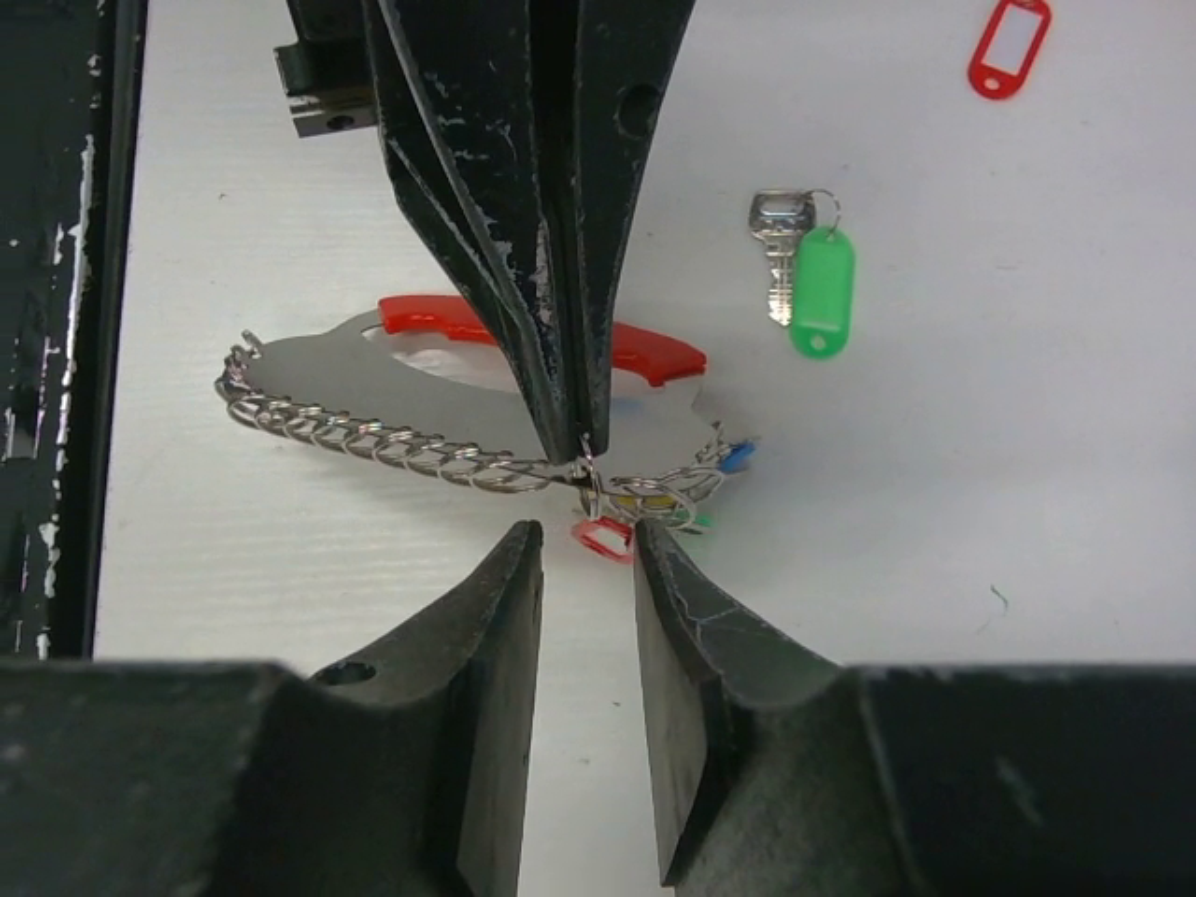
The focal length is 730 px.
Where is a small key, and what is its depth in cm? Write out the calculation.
Location: (782, 215)
Edges: (783, 189), (783, 326)
Size in the image = 326 - 189 = 137 px
True size ≈ 5.3 cm
Distance from the camera = focal length × true size / size in the image = 730 × 5.3 / 137 = 28.2 cm
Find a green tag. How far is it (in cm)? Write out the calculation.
Location: (825, 279)
Edges: (817, 358), (830, 228)
Size in the image = √((830 - 817)² + (358 - 228)²) = 131 px
True size ≈ 4.8 cm
Distance from the camera = focal length × true size / size in the image = 730 × 4.8 / 131 = 26.7 cm
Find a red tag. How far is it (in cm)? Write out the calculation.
Location: (1006, 55)
Edges: (983, 35), (1034, 57)
Size in the image = √((1034 - 983)² + (57 - 35)²) = 56 px
True size ≈ 2.2 cm
Distance from the camera = focal length × true size / size in the image = 730 × 2.2 / 56 = 28.7 cm
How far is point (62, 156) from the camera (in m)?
0.266
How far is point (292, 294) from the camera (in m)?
0.261
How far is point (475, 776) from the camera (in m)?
0.060
